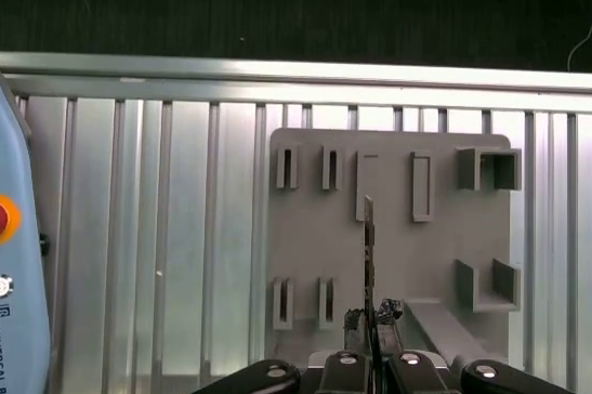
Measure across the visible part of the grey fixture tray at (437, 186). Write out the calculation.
Actual size ≈ 20.4 cm
Edge pixels: (268, 246), (507, 251)
Apparent size = sqrt((507 - 268)^2 + (251 - 246)^2) = 239 px
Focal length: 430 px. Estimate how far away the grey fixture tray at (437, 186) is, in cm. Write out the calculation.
Distance = focal length * actual size / apparent size = 430 * 20.4 / 239 = 36.7 cm
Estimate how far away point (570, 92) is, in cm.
39.3
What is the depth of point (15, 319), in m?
0.310
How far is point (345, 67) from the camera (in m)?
0.373
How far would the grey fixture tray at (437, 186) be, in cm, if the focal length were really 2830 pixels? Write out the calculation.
Distance = focal length * actual size / apparent size = 2830 * 20.4 / 239 = 241.6 cm
